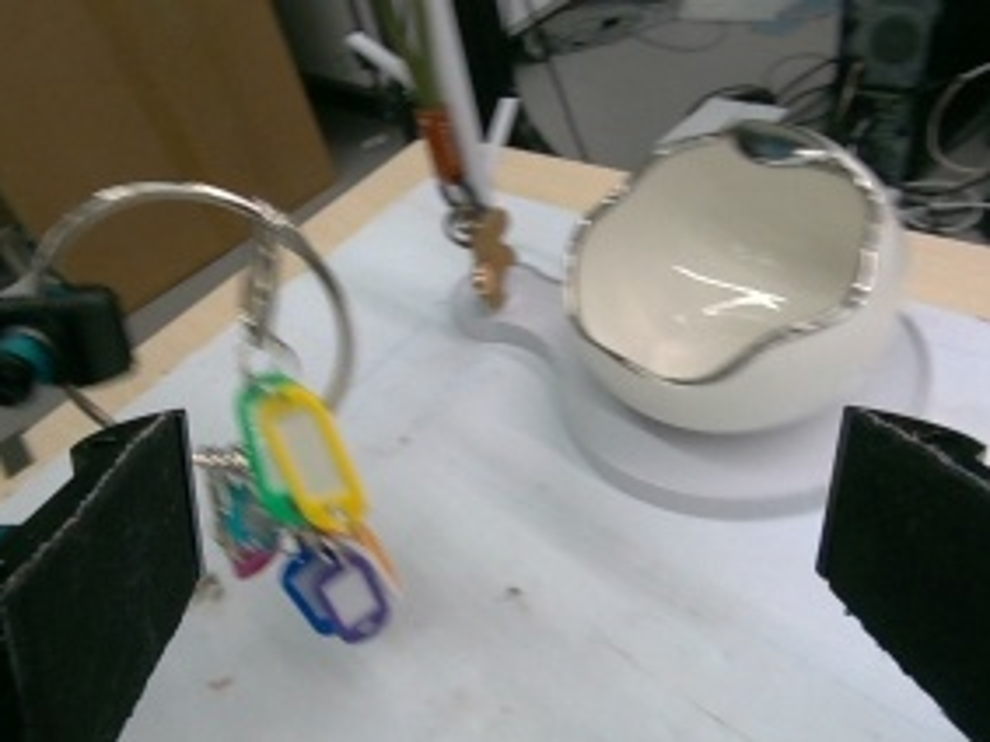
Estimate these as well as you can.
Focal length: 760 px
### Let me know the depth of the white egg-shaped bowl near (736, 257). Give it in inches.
14.1 inches.

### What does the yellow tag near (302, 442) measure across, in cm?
2.0 centimetres.

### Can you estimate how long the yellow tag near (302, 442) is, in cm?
5.0 centimetres.

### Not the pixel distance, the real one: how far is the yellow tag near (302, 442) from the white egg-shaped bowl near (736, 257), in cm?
23.3 centimetres.

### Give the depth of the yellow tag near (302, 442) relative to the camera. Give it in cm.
24.1 centimetres.

